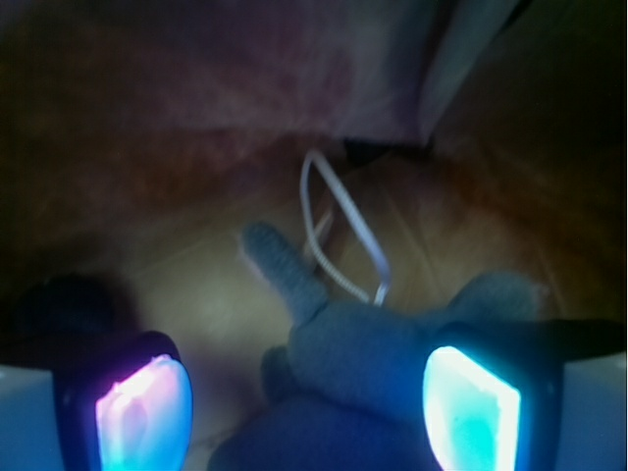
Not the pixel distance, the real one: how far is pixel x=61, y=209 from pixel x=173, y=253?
Straight line: 1.5 in.
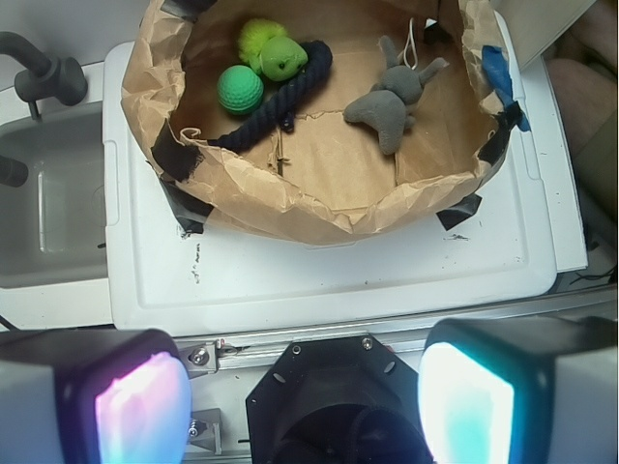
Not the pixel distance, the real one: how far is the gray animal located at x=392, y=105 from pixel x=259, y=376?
Straight line: 9.8 in.
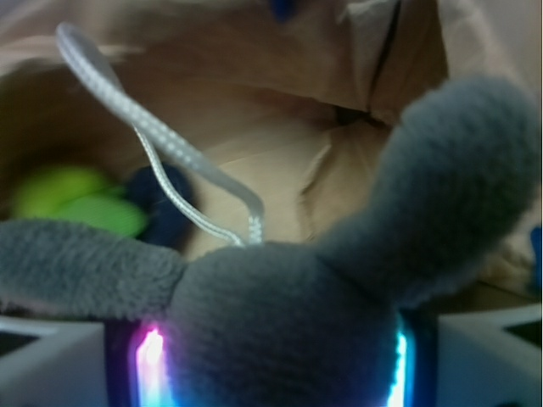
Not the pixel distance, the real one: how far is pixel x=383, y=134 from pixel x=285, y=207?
Straight line: 2.6 in.
